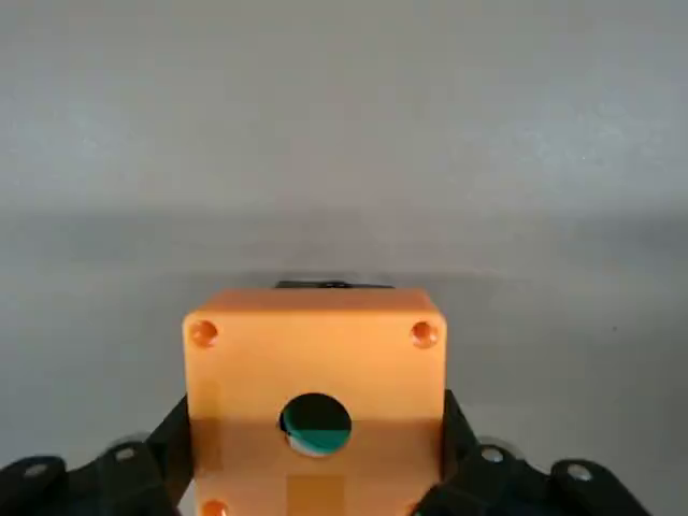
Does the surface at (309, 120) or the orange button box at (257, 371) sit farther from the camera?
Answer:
the surface at (309, 120)
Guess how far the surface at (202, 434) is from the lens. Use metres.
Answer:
approx. 0.123 m
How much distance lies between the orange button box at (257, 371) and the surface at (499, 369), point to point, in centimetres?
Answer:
approx. 17.0 cm
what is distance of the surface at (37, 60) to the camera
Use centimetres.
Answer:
approx. 21.7 cm
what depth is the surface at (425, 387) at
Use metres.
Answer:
approx. 0.121 m
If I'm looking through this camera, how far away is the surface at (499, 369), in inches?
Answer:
approx. 9.5 in
